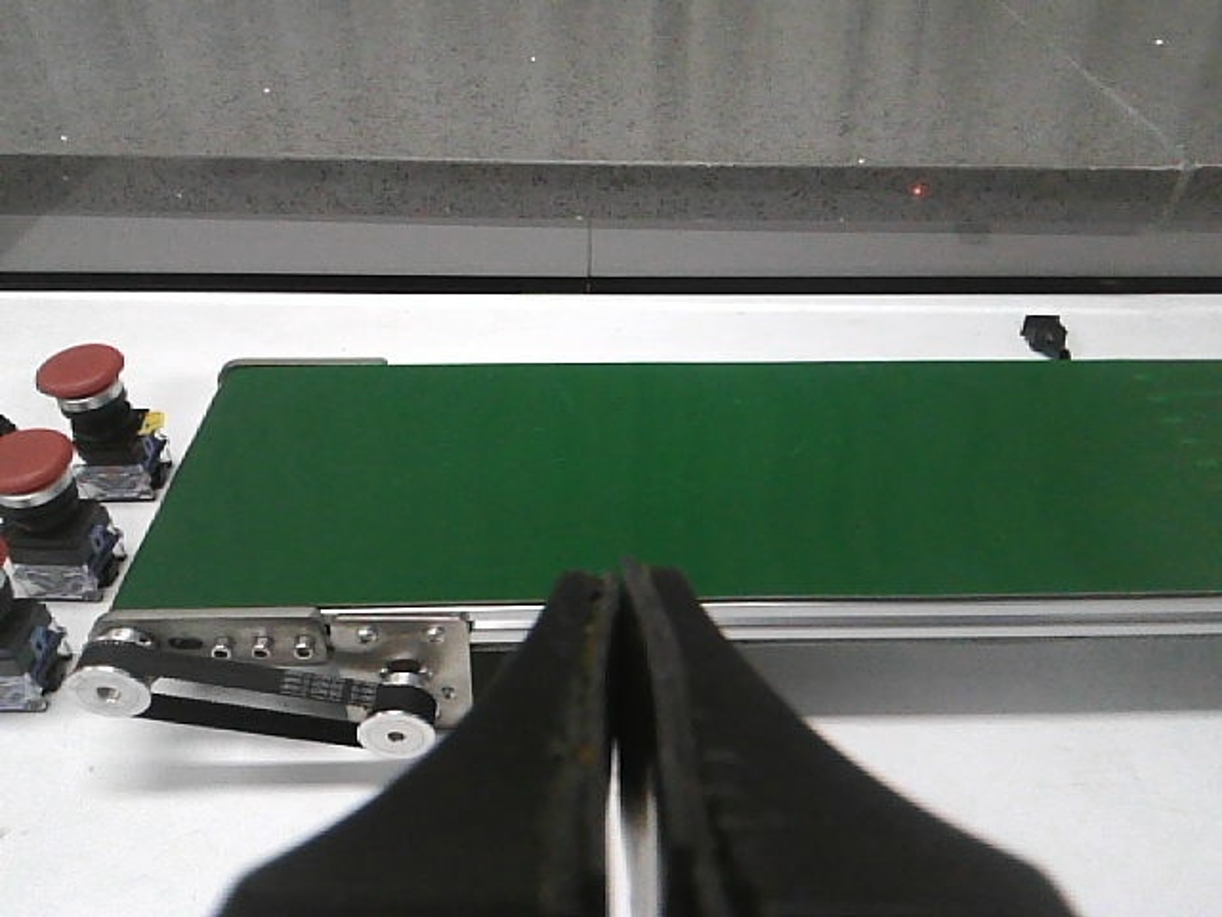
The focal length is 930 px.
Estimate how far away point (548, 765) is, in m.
0.071
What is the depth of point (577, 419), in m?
0.425
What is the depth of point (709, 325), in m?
0.612
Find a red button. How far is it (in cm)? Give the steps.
Location: (83, 371)
Opposite edges: (39, 371), (119, 371)
Size in the image = 119 - 39 = 80 px
True size: about 3.5 cm
Distance from the camera = focal length * true size / size in the image = 930 * 3.5 / 80 = 40.7 cm
